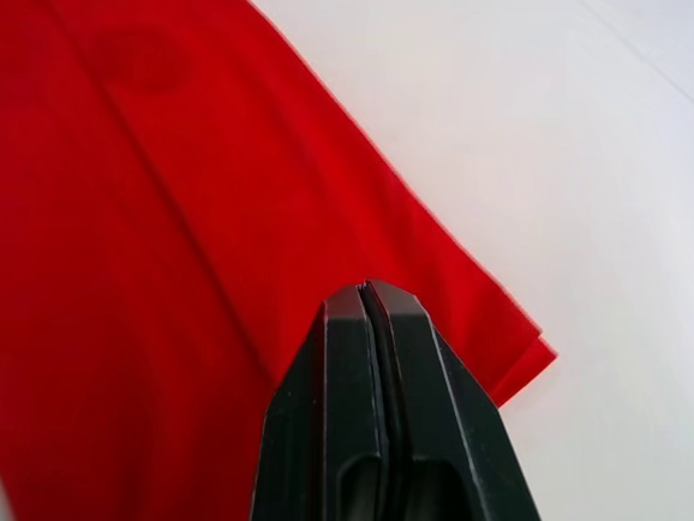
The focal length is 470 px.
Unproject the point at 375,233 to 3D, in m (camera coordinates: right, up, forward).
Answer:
(0.010, 0.010, 0.174)

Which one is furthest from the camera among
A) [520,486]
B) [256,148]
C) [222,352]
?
[256,148]

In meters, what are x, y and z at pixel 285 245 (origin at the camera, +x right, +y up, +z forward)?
(-0.022, 0.005, 0.165)

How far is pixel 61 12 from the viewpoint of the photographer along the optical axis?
0.203 meters

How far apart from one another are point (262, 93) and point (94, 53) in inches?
2.92

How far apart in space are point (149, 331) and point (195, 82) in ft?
0.379

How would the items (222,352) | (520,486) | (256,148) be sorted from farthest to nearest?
1. (256,148)
2. (222,352)
3. (520,486)

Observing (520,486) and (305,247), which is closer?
(520,486)

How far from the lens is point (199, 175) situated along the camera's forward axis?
17.6 cm

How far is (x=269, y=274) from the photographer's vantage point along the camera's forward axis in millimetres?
156

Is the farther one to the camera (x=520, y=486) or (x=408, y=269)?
(x=408, y=269)

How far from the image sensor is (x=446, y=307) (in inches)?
6.19

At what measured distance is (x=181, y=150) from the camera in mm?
181

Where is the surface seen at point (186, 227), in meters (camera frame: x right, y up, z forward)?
(-0.057, 0.012, 0.164)

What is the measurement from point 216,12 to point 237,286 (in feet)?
0.488

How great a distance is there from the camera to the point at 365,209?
0.591 feet

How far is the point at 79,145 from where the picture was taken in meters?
0.173

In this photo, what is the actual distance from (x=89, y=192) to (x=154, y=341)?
67mm

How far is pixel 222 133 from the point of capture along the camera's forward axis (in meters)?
0.188

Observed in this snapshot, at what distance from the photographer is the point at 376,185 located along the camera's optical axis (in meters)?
0.187

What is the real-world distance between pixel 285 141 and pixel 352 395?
149mm

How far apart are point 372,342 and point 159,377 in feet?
0.267
